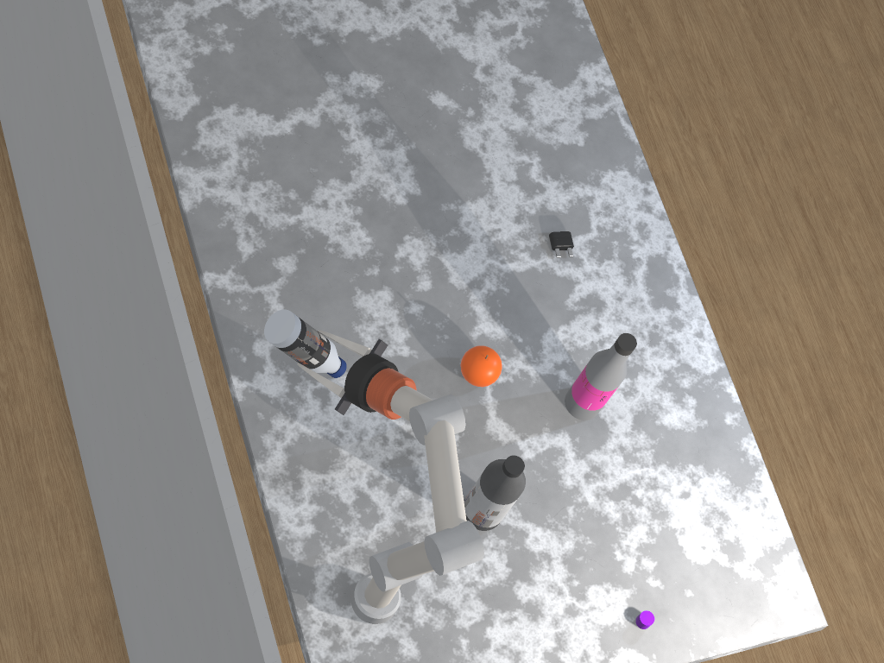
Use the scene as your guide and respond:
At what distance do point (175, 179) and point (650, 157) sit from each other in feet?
5.277

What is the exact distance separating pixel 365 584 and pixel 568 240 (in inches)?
28.00

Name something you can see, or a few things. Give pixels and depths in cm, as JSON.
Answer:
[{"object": "cap", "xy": [645, 620], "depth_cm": 268.6}]

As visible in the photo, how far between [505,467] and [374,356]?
0.879 feet

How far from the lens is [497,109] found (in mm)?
3060

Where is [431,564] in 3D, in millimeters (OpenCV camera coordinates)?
(-14, 296, 2251)

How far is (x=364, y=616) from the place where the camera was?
258.9 centimetres

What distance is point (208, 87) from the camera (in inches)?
116.10

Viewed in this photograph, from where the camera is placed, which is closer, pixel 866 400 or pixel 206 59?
pixel 206 59

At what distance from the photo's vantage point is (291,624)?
11.441ft

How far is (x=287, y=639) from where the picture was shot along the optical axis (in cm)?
347.3

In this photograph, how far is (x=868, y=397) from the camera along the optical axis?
401.5 cm

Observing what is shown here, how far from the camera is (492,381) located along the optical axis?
2.786 meters

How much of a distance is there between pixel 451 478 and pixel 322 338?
0.348 m

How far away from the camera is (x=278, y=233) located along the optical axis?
2858mm

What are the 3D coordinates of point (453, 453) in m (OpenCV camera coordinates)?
(0.015, 0.160, 2.320)

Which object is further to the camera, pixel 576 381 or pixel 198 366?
pixel 576 381

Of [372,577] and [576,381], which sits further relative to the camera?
[576,381]
